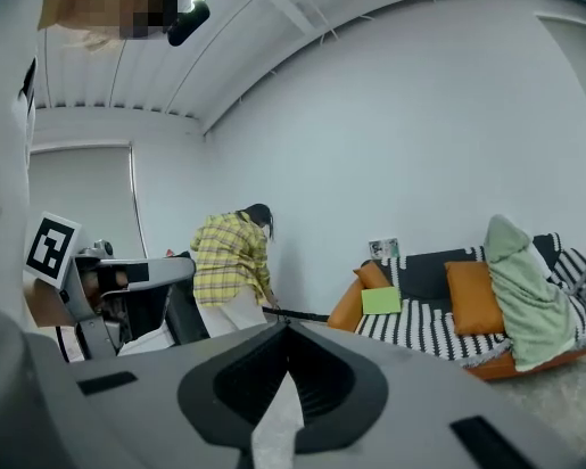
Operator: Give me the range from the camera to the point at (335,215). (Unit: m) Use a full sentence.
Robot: The camera is separated from the point at (335,215) by 1.44 metres.
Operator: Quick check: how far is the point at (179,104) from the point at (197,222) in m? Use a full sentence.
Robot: The 3D distance between the point at (179,104) and the point at (197,222) comes to 1.59 metres.
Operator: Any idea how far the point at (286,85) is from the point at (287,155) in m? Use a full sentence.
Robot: Measured in 3D, the distance from the point at (286,85) to the point at (287,155) is 0.78 metres.
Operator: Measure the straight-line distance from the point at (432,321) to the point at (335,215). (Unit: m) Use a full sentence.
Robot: The vector from the point at (432,321) to the point at (335,215) has a length of 1.04 metres.
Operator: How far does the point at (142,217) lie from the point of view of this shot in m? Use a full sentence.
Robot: The point at (142,217) is at a depth of 1.55 metres.
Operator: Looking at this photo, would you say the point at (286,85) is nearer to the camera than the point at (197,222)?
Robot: Yep.
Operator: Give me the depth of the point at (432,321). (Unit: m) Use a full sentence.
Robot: The point at (432,321) sits 0.74 metres from the camera.
